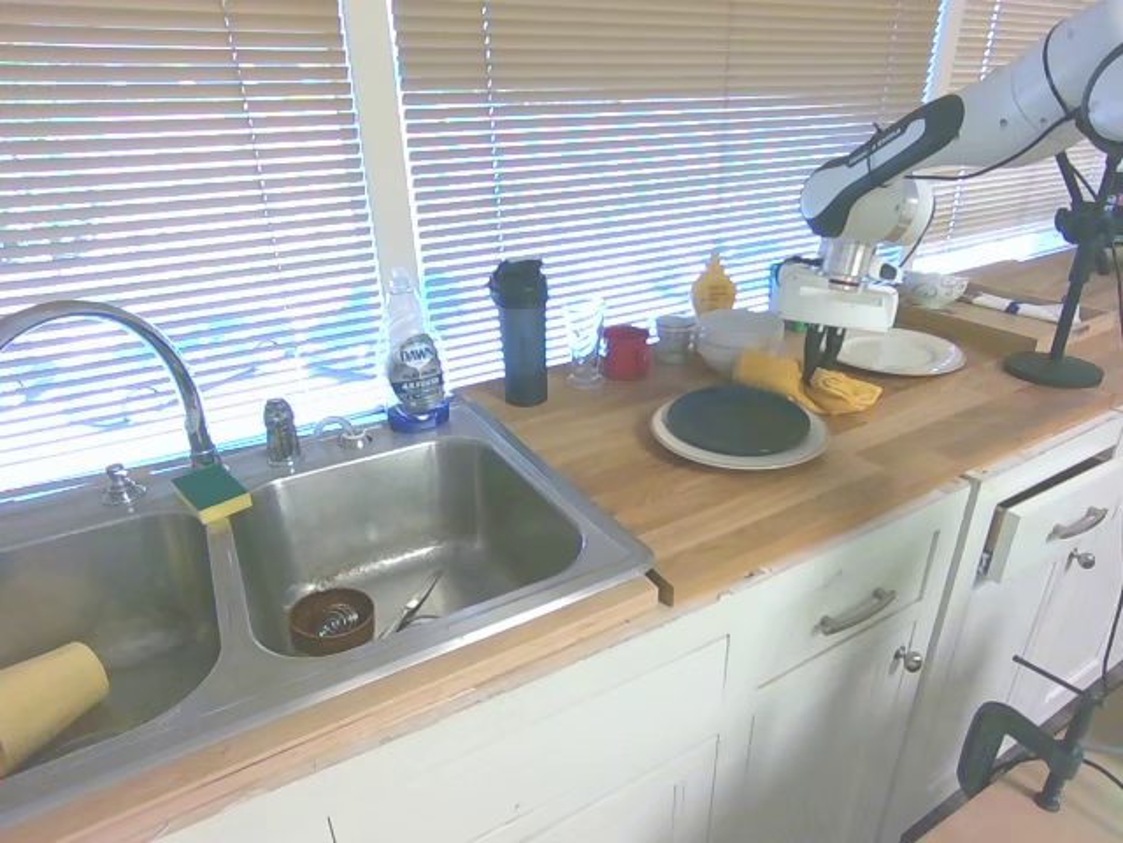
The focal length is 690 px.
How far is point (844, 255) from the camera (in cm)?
102.0
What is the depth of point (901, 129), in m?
0.80
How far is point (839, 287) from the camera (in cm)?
105.5
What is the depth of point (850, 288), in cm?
105.8
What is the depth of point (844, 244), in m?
1.02
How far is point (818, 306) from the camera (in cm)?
106.0
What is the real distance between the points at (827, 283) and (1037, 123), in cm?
37.4
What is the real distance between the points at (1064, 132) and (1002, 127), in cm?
5.5
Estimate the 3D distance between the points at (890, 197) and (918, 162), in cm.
11.3
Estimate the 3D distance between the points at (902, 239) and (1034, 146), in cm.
23.1
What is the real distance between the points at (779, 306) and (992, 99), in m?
0.39
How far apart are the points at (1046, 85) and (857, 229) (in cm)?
27.3
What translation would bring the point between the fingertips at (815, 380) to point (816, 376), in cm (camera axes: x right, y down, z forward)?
-0.2, -0.5, -1.4
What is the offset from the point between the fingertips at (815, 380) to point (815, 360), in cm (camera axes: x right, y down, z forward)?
-0.8, -2.9, -2.2
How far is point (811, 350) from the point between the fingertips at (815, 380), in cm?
5.1
